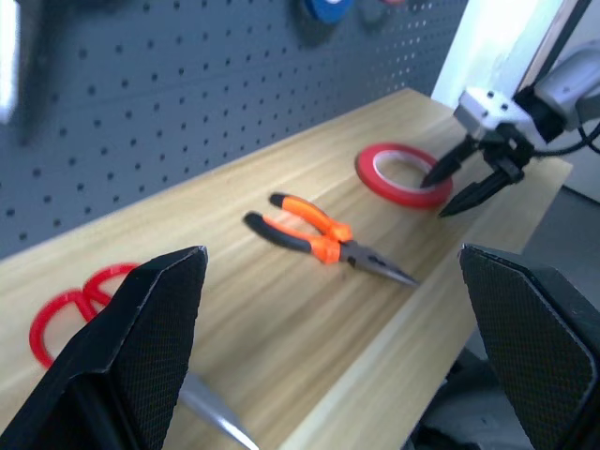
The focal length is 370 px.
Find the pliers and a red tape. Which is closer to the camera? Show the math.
Pliers: at (332, 247), depth ≈ 32.8 cm
Red tape: at (415, 197), depth ≈ 41.3 cm
Comparison: 32.8 < 41.3
Answer: pliers
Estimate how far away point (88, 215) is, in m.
0.316
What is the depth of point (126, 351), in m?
0.061
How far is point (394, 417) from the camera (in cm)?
25.0
